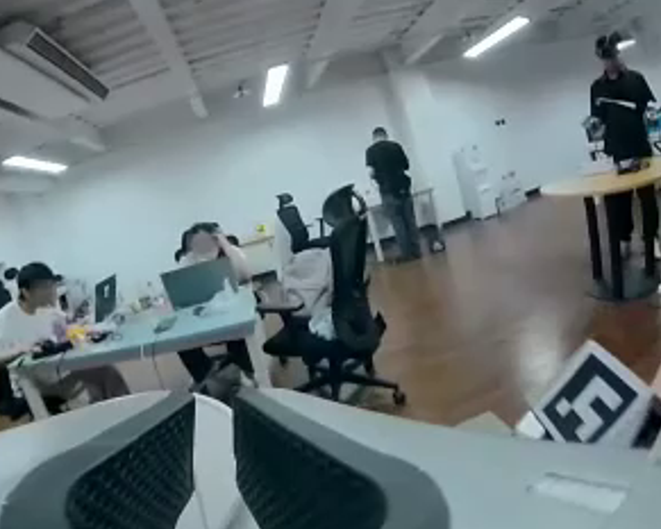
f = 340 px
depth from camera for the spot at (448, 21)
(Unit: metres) The depth is 3.9 meters.
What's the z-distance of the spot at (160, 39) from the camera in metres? About 2.3 meters.
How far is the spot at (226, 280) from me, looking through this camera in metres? Roughly 1.6 meters.
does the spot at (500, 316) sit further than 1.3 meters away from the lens yes
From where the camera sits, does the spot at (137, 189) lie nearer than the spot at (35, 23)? no
